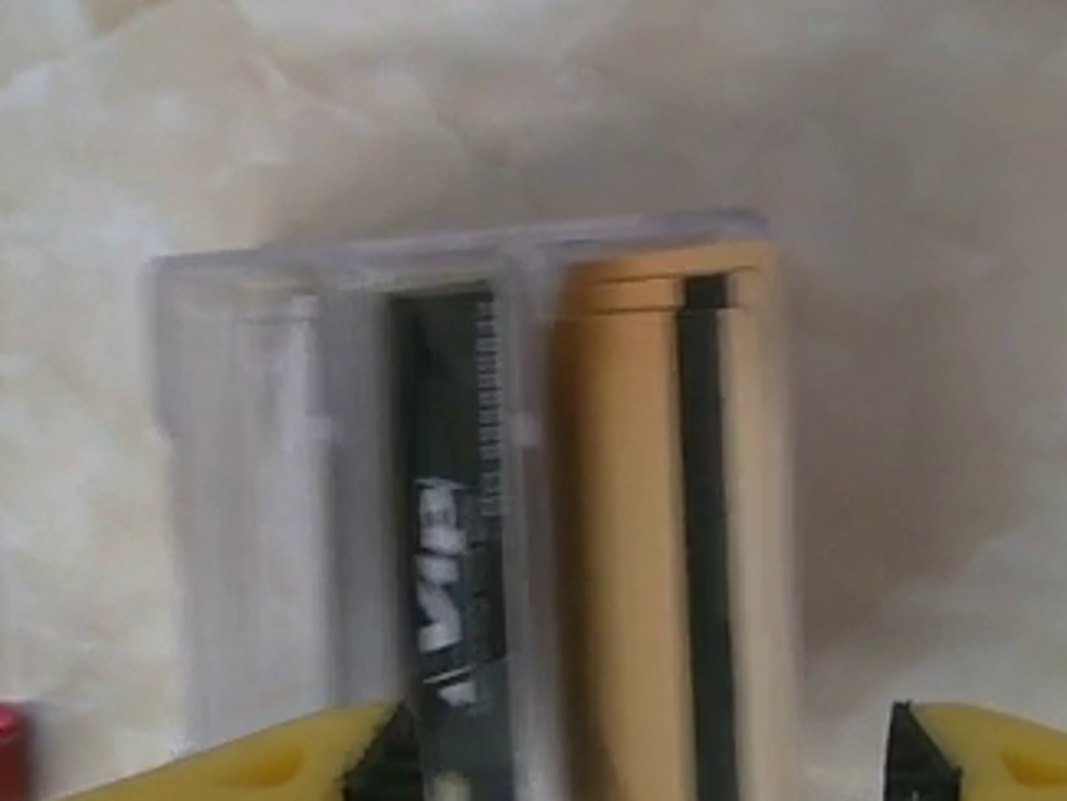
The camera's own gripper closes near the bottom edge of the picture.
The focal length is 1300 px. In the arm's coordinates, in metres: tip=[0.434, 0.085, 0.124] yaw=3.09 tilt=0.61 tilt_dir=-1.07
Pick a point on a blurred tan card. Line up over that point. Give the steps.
Blurred tan card: pixel (645, 595)
Where the gripper would land: (905, 548)
Gap right in the image: about -0.022 m
Gap up in the image: about 0.001 m
Image right, in the arm's axes = (cos(yaw), sin(yaw)) = (cos(3.09), sin(3.09)) = (-0.999, 0.052)
Image up, in the arm's axes = (-sin(yaw), cos(yaw)) = (-0.052, -0.999)
Move = gap right * image right + gap up * image up = -0.022 * (-0.999, 0.052) + 0.001 * (-0.052, -0.999) = (0.022, -0.002) m
Target = tip + move = (0.434, 0.085) + (0.022, -0.002) = (0.456, 0.083) m
Length of the move = sqrt(0.022^2 + (-0.002)^2) = 0.022 m
Lined up to begin with (within 0.02 m)? 0.022 >= 0.02, so no
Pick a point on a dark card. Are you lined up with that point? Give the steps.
Dark card: pixel (448, 530)
Where the gripper would land: (905, 548)
Gap right in the image: about -0.055 m
Gap up in the image: about 0.006 m
Image right, in the arm's axes = (cos(yaw), sin(yaw)) = (cos(3.09), sin(3.09)) = (-0.999, 0.052)
Image up, in the arm's axes = (-sin(yaw), cos(yaw)) = (-0.052, -0.999)
Move = gap right * image right + gap up * image up = -0.055 * (-0.999, 0.052) + 0.006 * (-0.052, -0.999) = (0.055, -0.009) m
Target = tip + move = (0.434, 0.085) + (0.055, -0.009) = (0.489, 0.076) m
Length of the move = sqrt(0.055^2 + (-0.009)^2) = 0.056 m
Lined up (within 0.02 m)? 0.056 >= 0.02, so no
